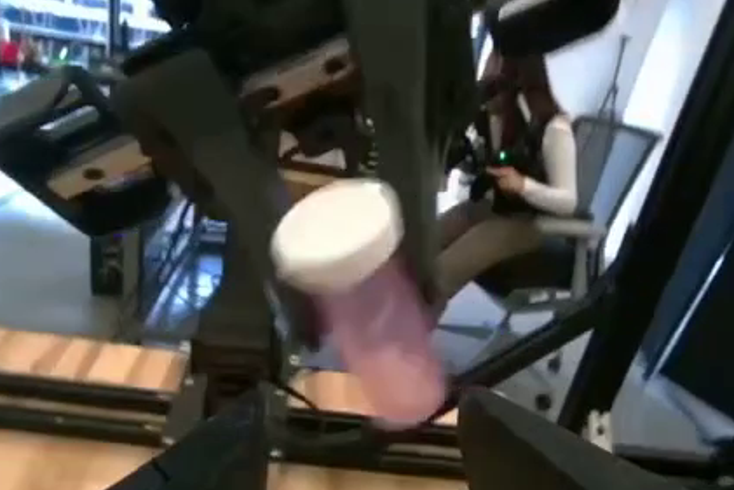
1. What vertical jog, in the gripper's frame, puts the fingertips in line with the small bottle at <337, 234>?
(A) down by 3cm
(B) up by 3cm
B
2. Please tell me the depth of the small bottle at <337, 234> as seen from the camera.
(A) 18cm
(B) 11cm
B
